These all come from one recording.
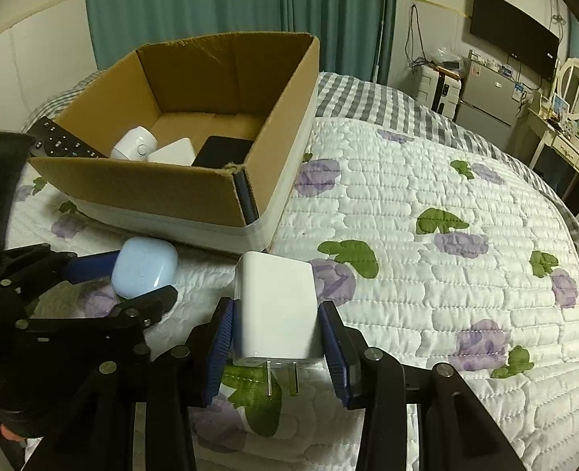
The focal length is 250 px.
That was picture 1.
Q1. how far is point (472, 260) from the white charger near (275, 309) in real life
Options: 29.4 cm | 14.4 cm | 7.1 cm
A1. 14.4 cm

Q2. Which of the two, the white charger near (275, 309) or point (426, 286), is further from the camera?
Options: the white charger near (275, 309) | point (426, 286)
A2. point (426, 286)

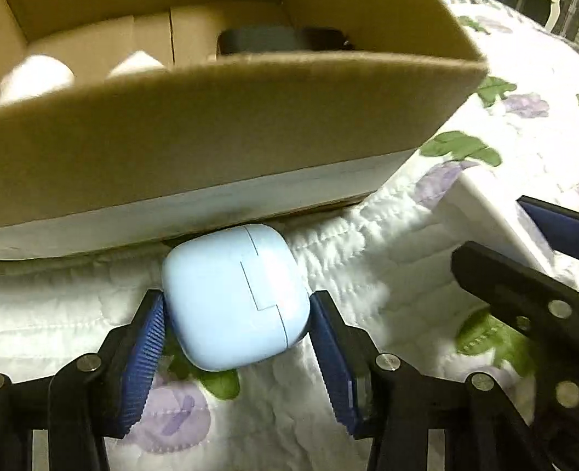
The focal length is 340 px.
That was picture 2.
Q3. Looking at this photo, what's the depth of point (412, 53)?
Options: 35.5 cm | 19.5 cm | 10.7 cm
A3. 10.7 cm

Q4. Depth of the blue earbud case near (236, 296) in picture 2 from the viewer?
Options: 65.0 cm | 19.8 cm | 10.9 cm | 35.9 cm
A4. 10.9 cm

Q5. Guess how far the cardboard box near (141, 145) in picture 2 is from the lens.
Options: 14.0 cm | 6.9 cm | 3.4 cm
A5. 6.9 cm

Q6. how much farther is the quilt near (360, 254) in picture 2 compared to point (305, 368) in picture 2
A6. 2.2 cm

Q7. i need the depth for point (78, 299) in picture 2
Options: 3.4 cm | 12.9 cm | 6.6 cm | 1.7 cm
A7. 12.9 cm

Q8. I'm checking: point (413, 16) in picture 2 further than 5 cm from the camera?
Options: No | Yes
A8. Yes

